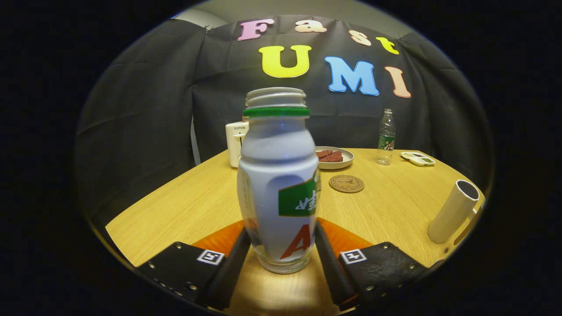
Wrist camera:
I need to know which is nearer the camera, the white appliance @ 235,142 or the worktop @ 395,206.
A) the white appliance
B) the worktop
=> B) the worktop
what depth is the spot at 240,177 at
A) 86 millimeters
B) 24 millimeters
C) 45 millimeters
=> A) 86 millimeters
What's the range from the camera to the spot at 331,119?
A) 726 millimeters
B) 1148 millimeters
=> A) 726 millimeters
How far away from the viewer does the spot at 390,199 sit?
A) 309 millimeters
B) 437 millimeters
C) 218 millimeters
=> C) 218 millimeters
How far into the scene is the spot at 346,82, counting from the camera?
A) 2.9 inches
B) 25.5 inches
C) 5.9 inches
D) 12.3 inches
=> B) 25.5 inches
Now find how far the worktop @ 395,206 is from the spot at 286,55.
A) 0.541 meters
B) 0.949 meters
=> B) 0.949 meters
